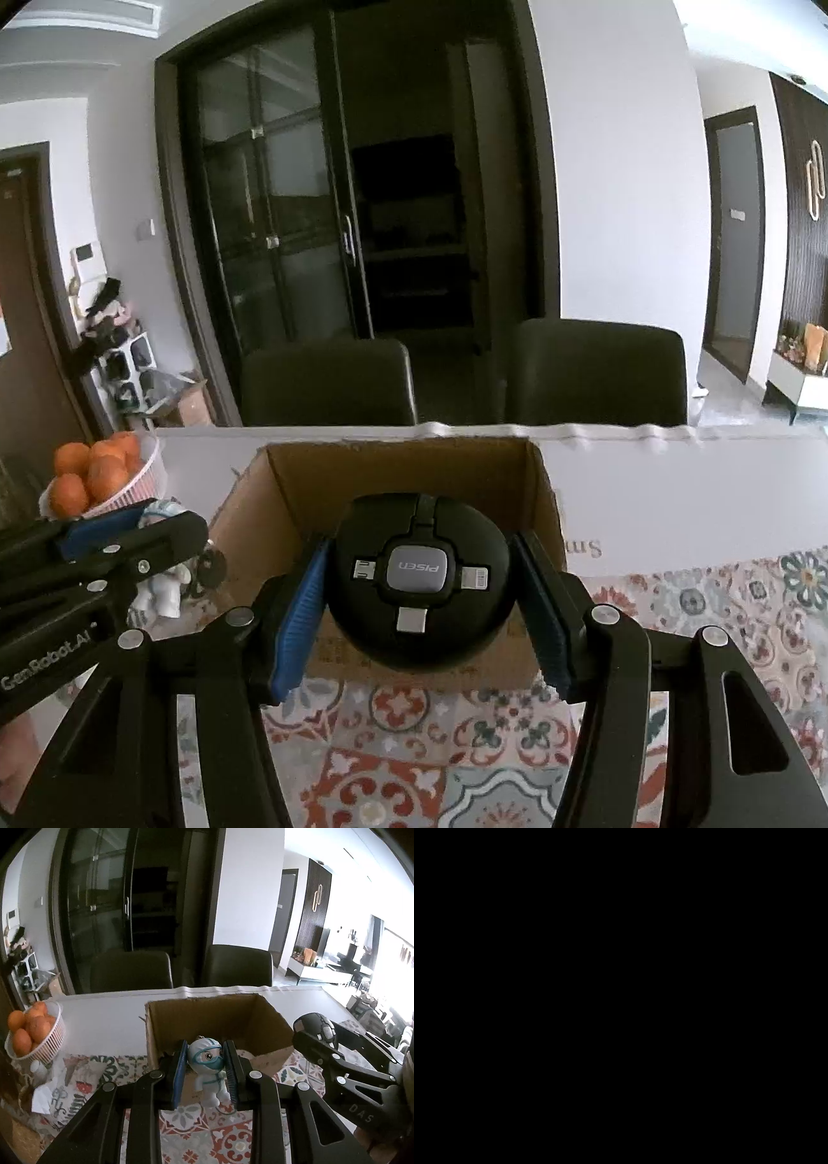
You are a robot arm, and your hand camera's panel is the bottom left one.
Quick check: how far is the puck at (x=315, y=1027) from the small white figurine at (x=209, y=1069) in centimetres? 10.3
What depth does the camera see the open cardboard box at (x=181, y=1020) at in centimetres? 31.0
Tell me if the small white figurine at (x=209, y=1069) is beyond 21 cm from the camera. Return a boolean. False
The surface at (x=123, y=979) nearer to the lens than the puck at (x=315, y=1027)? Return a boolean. False
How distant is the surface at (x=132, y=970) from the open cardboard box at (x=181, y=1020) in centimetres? 40.3
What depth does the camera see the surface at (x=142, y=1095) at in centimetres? 5.8
